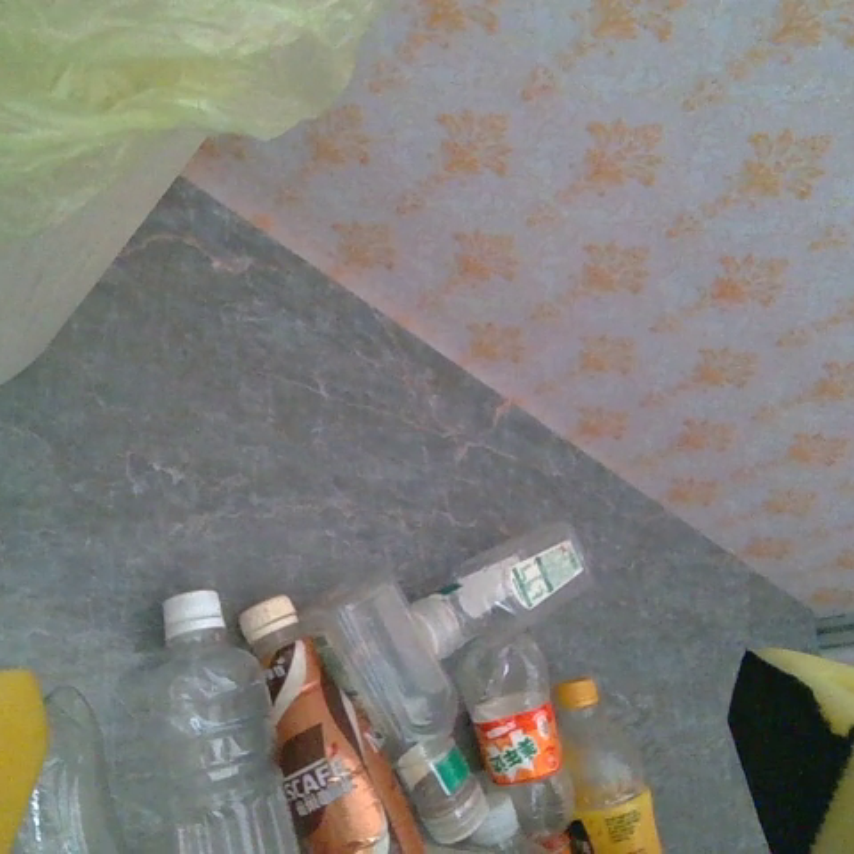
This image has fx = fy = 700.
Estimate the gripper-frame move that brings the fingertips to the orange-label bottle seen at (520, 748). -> right: 88 millimetres, then down: 309 millimetres, then forward: 247 millimetres
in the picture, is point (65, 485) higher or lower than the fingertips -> higher
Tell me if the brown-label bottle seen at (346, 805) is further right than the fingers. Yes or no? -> no
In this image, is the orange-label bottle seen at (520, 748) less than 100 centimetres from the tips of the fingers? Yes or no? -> yes
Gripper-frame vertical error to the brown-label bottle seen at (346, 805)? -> down: 258 millimetres
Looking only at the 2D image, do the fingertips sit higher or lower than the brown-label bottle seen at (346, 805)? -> higher
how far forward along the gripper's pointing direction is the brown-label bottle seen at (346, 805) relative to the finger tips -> 168 millimetres
